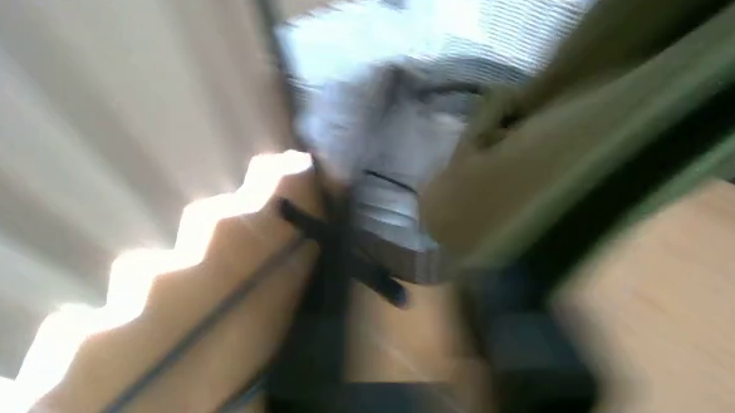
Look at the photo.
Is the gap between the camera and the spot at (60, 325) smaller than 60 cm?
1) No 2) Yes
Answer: 1)
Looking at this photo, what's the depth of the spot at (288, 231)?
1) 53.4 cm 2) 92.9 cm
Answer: 2)
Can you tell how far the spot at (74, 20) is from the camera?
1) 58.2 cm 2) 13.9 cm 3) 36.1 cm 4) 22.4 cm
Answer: 1)
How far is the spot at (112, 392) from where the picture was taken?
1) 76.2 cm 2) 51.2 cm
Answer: 1)
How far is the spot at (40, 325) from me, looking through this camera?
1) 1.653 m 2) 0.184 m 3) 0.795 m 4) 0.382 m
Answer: 3)
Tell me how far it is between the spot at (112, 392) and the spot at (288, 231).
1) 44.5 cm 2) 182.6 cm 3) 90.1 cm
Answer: 1)
